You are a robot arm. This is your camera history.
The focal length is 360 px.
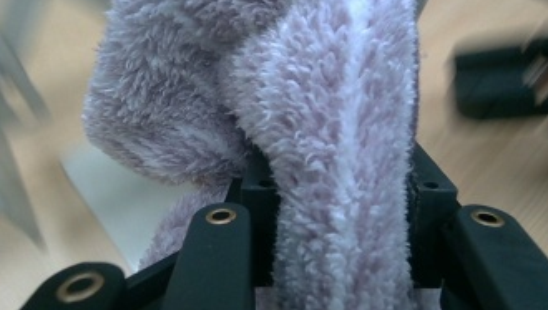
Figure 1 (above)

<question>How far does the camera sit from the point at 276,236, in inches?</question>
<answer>3.1 inches</answer>
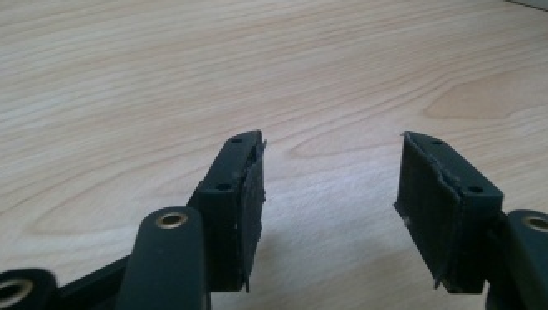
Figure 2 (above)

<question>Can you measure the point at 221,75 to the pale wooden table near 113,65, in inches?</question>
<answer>2.0 inches</answer>
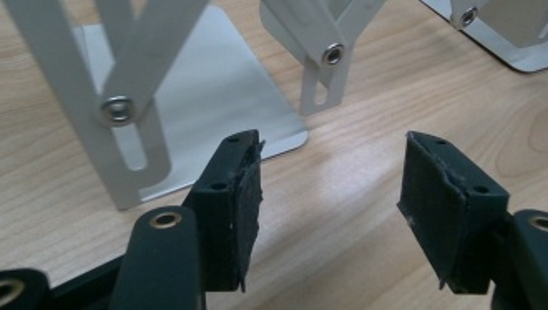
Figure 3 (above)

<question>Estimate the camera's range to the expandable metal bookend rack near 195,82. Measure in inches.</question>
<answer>7.6 inches</answer>
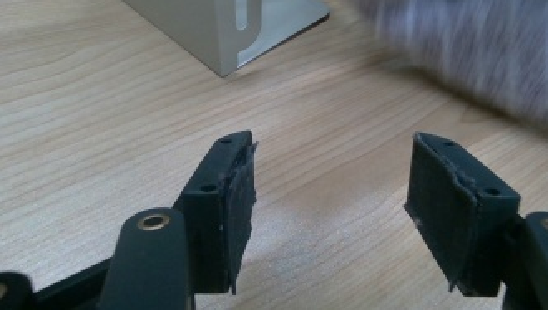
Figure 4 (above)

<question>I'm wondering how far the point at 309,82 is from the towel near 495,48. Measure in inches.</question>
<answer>3.2 inches</answer>
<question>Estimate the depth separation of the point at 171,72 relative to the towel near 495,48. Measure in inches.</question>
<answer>1.2 inches</answer>
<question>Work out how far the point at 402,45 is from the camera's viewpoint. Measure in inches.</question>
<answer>6.3 inches</answer>
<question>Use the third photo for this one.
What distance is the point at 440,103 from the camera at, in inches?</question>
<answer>7.6 inches</answer>
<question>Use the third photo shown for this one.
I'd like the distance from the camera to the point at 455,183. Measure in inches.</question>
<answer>2.8 inches</answer>
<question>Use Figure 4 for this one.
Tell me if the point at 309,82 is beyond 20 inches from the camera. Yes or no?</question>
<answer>no</answer>
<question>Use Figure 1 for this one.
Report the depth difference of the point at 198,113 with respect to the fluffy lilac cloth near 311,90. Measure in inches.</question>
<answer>1.4 inches</answer>
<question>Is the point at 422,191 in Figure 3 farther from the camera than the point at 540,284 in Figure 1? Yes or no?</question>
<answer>yes</answer>
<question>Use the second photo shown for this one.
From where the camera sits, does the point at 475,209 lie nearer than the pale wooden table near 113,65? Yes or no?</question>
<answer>yes</answer>
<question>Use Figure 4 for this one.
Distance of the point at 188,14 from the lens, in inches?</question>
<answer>6.5 inches</answer>
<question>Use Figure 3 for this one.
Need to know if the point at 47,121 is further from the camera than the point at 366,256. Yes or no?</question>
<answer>yes</answer>
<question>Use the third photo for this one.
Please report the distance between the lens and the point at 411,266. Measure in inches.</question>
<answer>5.3 inches</answer>
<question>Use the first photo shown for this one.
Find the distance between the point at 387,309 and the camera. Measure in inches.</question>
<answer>2.7 inches</answer>
